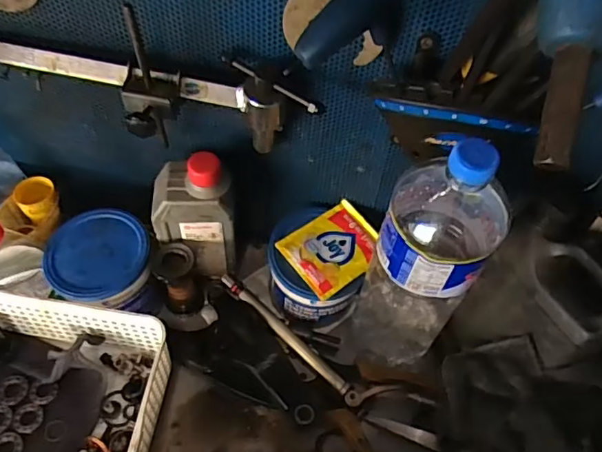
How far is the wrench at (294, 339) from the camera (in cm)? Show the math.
Edge pixels: (223, 274), (359, 404)
Physical span across the view: about 19.8 cm
Span in the image = sqrt((359 - 223)^2 + (404 - 274)^2) = 188 px
Focal length: about 530 px
Depth = focal length * physical span / span in the image = 530 * 19.8 / 188 = 55.8 cm
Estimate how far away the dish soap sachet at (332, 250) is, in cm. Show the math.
Edge pixels: (296, 273), (368, 222)
Physical span across the view: about 9.1 cm
Span in the image = sqrt((368 - 296)^2 + (273 - 222)^2) = 88 px
Depth = focal length * physical span / span in the image = 530 * 9.1 / 88 = 54.8 cm
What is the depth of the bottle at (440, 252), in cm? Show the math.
Edge pixels: (475, 138), (397, 366)
Physical span across the view: about 21.4 cm
Span in the image = sqrt((475 - 397)^2 + (366 - 138)^2) = 241 px
Depth = focal length * physical span / span in the image = 530 * 21.4 / 241 = 47.1 cm
